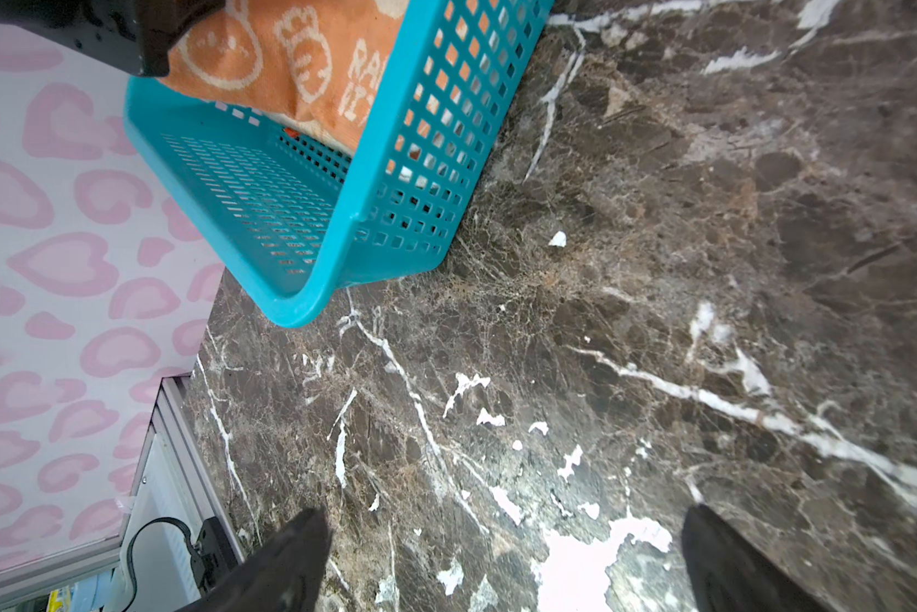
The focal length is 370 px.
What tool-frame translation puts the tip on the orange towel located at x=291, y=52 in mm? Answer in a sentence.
In gripper coordinates, the offset from the fingertips to the orange towel is 154 mm to the left, 128 mm up and 268 mm forward.
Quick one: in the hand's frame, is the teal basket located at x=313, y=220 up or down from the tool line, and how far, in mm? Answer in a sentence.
For the arm to point straight at the teal basket located at x=313, y=220, its up/down shift in gripper coordinates is 26 mm up.
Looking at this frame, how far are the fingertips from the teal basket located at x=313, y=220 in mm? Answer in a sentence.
The distance from the fingertips to the teal basket is 244 mm.
